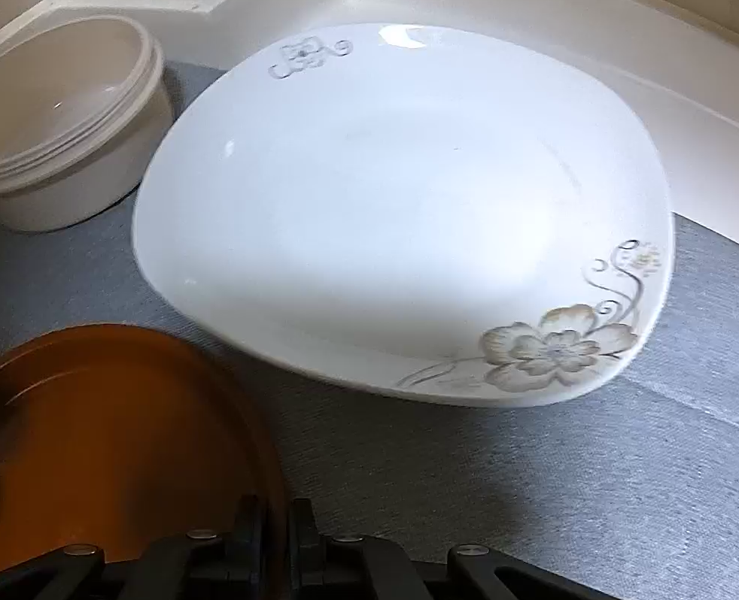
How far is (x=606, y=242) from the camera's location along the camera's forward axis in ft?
0.653

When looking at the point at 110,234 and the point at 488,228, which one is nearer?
the point at 488,228

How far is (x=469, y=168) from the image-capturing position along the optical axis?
0.726 ft

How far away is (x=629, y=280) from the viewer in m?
0.187

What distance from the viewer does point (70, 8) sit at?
288 mm

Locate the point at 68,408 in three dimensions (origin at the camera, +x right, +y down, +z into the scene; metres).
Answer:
(-0.095, 0.033, 0.157)

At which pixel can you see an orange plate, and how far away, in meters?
(101, 446), 0.151 meters

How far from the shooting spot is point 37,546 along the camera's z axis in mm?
134

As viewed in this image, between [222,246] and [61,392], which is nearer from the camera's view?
[61,392]

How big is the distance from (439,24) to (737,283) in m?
0.239

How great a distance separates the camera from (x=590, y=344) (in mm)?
172

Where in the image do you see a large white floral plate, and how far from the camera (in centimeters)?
(394, 214), 21.3 centimeters

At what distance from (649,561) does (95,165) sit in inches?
10.03

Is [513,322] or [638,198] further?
[638,198]

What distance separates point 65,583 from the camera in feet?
0.213

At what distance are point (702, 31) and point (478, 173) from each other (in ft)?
0.655

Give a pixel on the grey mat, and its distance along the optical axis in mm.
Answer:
[657, 476], 163 mm

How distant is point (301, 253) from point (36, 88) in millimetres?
183

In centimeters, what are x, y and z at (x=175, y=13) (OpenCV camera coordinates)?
(-9.8, -16.1, 26.6)

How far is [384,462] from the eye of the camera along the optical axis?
0.169 metres
